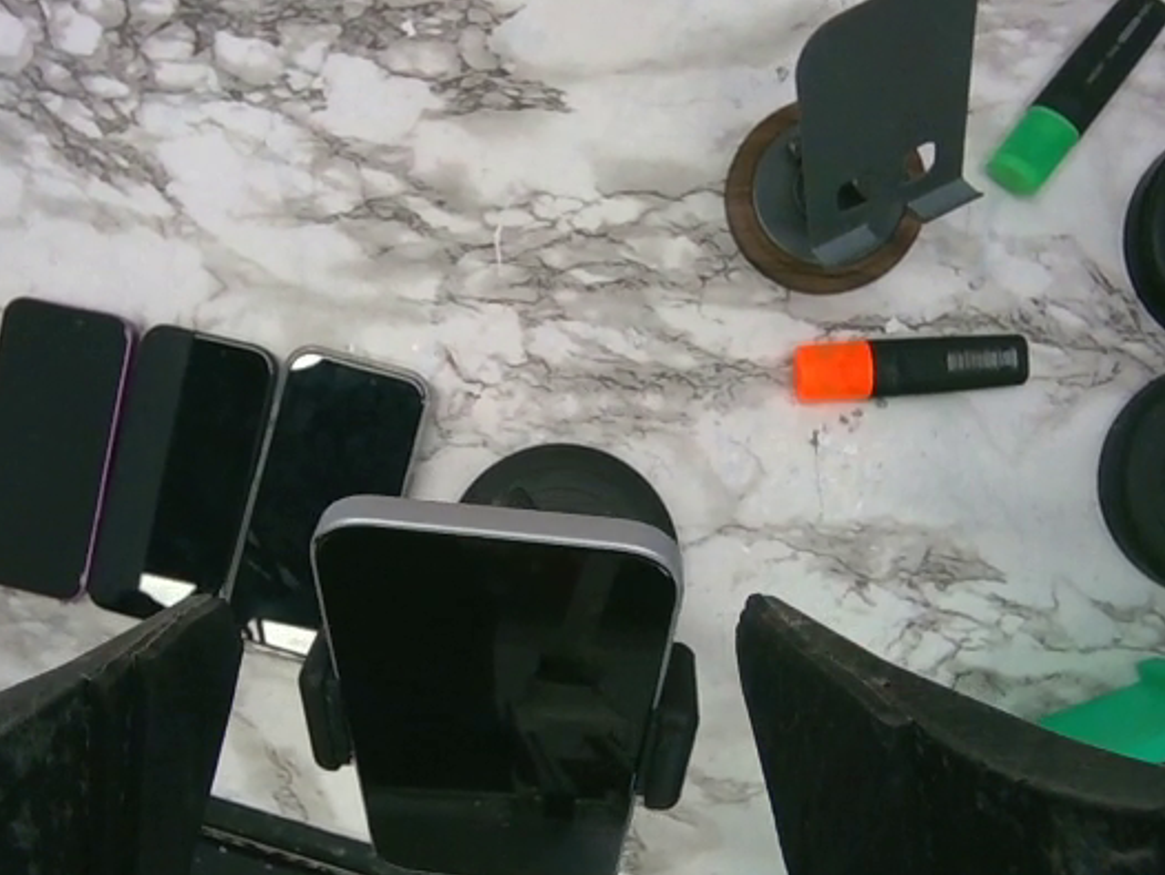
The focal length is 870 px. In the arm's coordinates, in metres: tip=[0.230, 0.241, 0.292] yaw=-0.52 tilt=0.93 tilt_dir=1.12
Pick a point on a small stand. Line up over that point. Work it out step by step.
Small stand: at (836, 180)
Spot straight below the gripper: (493, 614)
Error right in the picture ≈ 0.116 m
Error up in the picture ≈ 0.157 m
Picture right, in the arm's axes = (cos(yaw), sin(yaw)) = (cos(-0.52), sin(-0.52)) = (0.868, -0.497)
Picture up, in the arm's axes = (-sin(yaw), cos(yaw)) = (0.497, 0.868)
Move = error right × picture right + error up × picture up = 0.116 × (0.868, -0.497) + 0.157 × (0.497, 0.868) = (0.179, 0.079) m
New position = tip + move = (0.230, 0.241) + (0.179, 0.079) = (0.409, 0.320) m
Length of the move = √(0.179² + 0.079²) = 0.196 m
Lined up already (within 0.02 m)? 0.196 ≥ 0.02, so no
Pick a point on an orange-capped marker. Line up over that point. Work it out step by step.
Orange-capped marker: at (891, 366)
Spot straight below the gripper: (493, 614)
Error right in the picture ≈ 0.156 m
Error up in the picture ≈ 0.096 m
Picture right, in the arm's axes = (cos(yaw), sin(yaw)) = (cos(-0.52), sin(-0.52)) = (0.868, -0.497)
Picture up, in the arm's axes = (-sin(yaw), cos(yaw)) = (0.497, 0.868)
Move = error right × picture right + error up × picture up = 0.156 × (0.868, -0.497) + 0.096 × (0.497, 0.868) = (0.183, 0.006) m
New position = tip + move = (0.230, 0.241) + (0.183, 0.006) = (0.413, 0.247) m
Length of the move = √(0.183² + 0.006²) = 0.183 m
Lined up already (within 0.02 m)? 0.183 ≥ 0.02, so no
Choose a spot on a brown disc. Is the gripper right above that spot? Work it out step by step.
Brown disc: at (807, 278)
Spot straight below the gripper: (493, 614)
Error right in the picture ≈ 0.121 m
Error up in the picture ≈ 0.141 m
Picture right, in the arm's axes = (cos(yaw), sin(yaw)) = (cos(-0.52), sin(-0.52)) = (0.868, -0.497)
Picture up, in the arm's axes = (-sin(yaw), cos(yaw)) = (0.497, 0.868)
Move = error right × picture right + error up × picture up = 0.121 × (0.868, -0.497) + 0.141 × (0.497, 0.868) = (0.175, 0.062) m
New position = tip + move = (0.230, 0.241) + (0.175, 0.062) = (0.405, 0.303) m
Length of the move = √(0.175² + 0.062²) = 0.186 m
Lined up (within 0.02 m)? 0.186 ≥ 0.02, so no
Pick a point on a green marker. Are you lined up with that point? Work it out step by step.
Green marker: at (1108, 56)
Spot straight below the gripper: (493, 614)
Error right in the picture ≈ 0.257 m
Error up in the picture ≈ 0.236 m
Picture right, in the arm's axes = (cos(yaw), sin(yaw)) = (cos(-0.52), sin(-0.52)) = (0.868, -0.497)
Picture up, in the arm's axes = (-sin(yaw), cos(yaw)) = (0.497, 0.868)
Move = error right × picture right + error up × picture up = 0.257 × (0.868, -0.497) + 0.236 × (0.497, 0.868) = (0.340, 0.077) m
New position = tip + move = (0.230, 0.241) + (0.340, 0.077) = (0.570, 0.318) m
Length of the move = √(0.340² + 0.077²) = 0.349 m
Lined up (within 0.02 m)? 0.349 ≥ 0.02, so no
